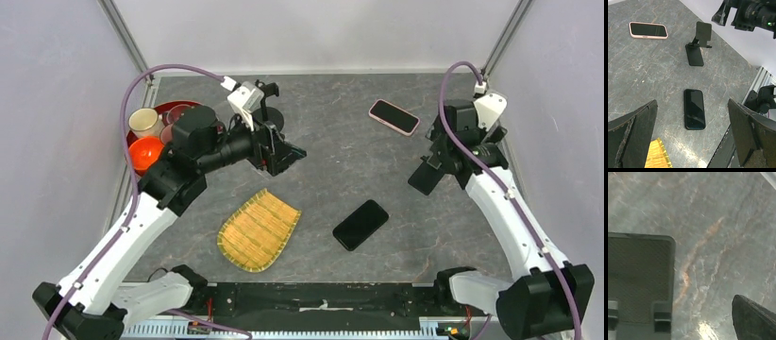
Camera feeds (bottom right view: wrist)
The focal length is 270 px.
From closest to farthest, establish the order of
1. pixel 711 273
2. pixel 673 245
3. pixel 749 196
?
1. pixel 673 245
2. pixel 711 273
3. pixel 749 196

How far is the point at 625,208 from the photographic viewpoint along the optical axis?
0.37 meters

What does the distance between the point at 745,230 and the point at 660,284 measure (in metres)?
0.18

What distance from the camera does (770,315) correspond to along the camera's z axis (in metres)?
0.11

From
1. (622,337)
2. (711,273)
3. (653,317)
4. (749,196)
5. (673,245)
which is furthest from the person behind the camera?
(749,196)

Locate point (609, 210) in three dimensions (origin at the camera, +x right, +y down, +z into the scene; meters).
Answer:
(-0.117, -0.064, 0.367)

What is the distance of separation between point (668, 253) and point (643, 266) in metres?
0.03

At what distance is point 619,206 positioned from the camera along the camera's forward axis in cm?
36.9

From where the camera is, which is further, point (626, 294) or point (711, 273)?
point (711, 273)

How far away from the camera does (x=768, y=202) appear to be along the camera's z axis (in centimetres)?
38.6

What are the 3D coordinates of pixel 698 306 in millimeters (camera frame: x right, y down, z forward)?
(7, 66, 350)

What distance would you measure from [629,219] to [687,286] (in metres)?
0.12

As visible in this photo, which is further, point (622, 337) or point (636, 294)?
point (622, 337)

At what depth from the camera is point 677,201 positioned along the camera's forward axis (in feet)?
1.24

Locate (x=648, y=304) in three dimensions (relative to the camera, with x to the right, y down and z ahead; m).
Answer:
(-0.041, 0.046, 0.248)

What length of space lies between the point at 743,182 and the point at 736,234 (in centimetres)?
7.7

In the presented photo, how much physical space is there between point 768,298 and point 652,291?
181 mm

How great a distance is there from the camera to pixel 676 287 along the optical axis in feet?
1.16

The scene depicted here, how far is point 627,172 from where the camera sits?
1.248 feet

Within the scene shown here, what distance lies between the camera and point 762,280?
0.36 m

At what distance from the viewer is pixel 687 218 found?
0.37 metres

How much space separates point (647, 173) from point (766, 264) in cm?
21.1

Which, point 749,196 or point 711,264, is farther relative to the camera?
point 749,196
